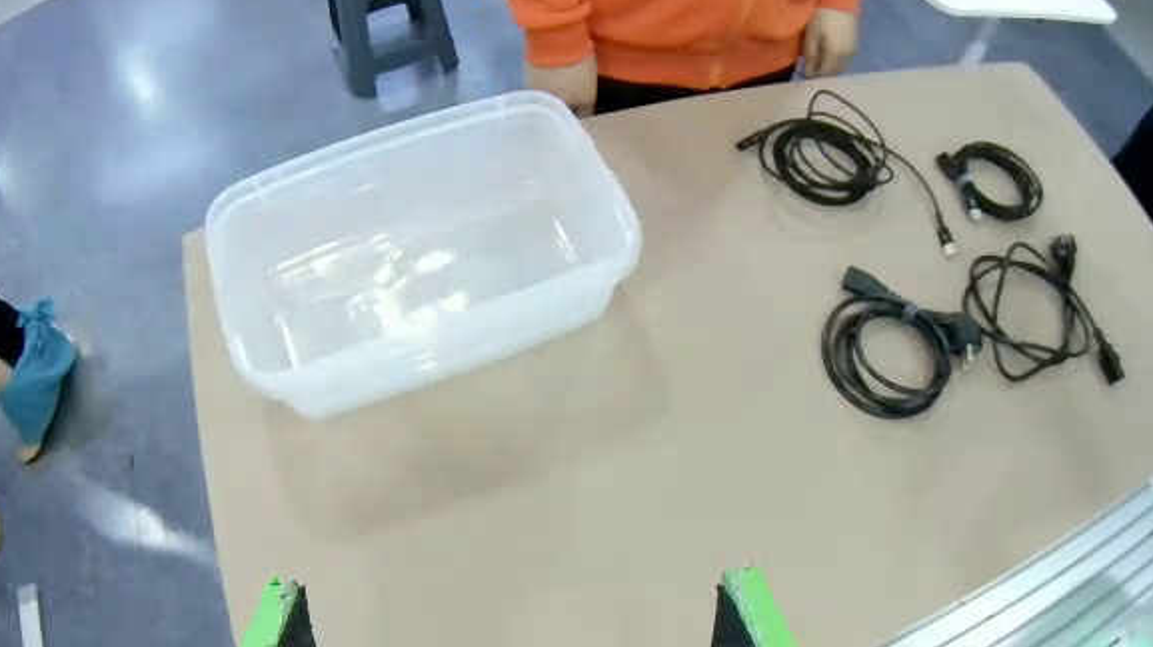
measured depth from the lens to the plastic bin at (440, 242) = 26.6 inches
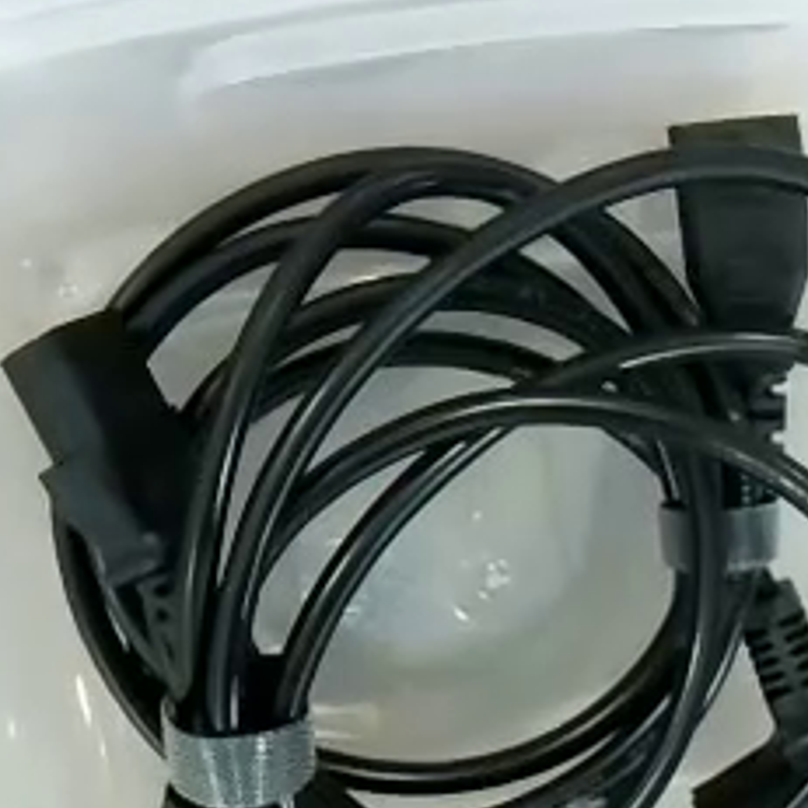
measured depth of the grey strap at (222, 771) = 7.5 inches
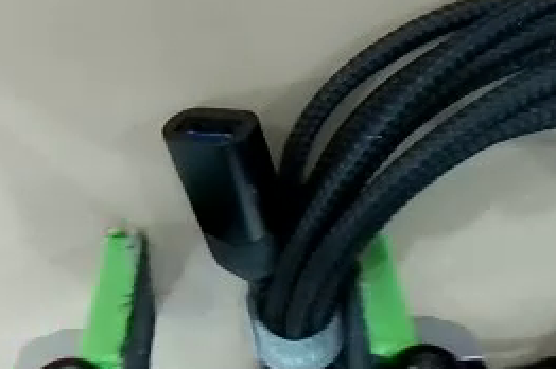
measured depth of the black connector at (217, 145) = 5.1 inches
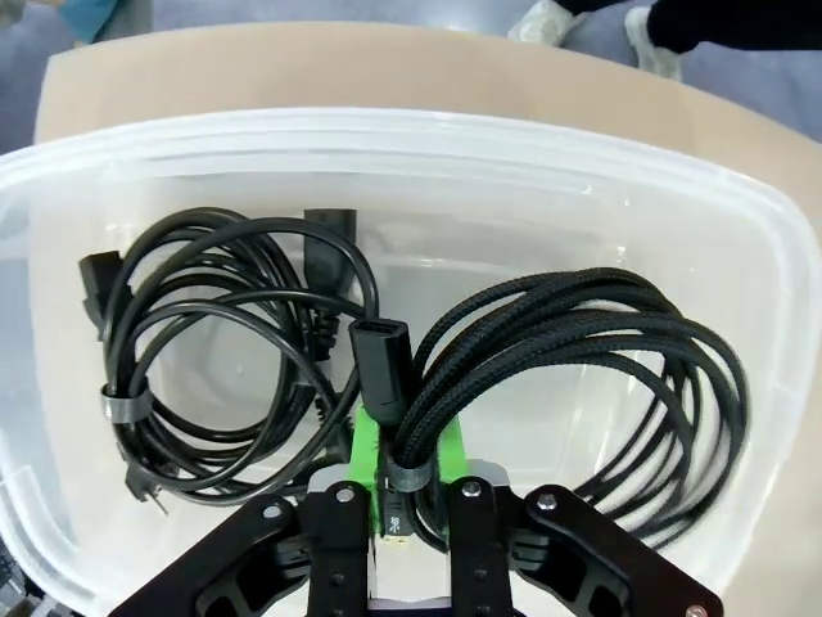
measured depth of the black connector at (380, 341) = 4.9 inches
